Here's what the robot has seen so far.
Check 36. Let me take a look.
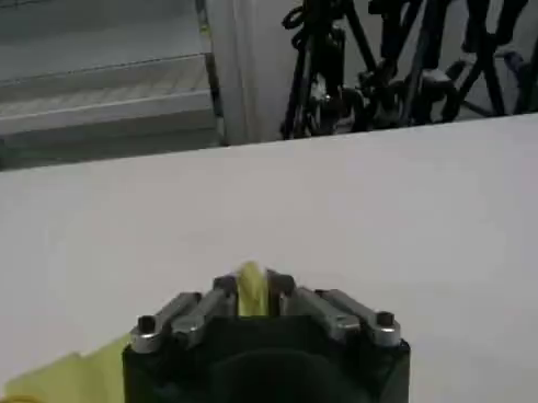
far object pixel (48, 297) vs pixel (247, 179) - Pixel (247, 179).
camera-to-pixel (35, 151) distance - 123 centimeters.
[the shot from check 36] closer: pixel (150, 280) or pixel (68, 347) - Pixel (68, 347).
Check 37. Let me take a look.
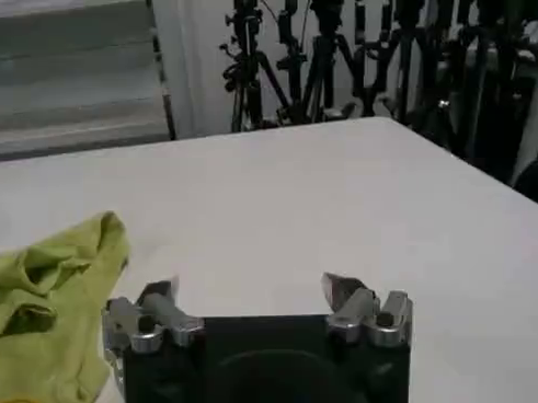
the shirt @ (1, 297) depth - 29 centimeters.
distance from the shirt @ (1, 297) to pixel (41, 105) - 136 centimeters.
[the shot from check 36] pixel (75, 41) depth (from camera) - 108 centimeters.
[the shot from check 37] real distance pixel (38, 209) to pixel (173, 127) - 55 centimeters.
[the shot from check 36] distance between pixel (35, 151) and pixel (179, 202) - 121 centimeters.
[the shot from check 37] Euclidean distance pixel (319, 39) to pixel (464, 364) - 116 centimeters.
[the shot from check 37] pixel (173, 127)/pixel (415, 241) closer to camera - Pixel (415, 241).
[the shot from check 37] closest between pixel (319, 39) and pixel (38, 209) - Pixel (38, 209).
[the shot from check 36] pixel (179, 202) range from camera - 30 centimeters.
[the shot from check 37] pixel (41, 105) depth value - 138 centimeters.
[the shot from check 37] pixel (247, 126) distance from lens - 121 centimeters.
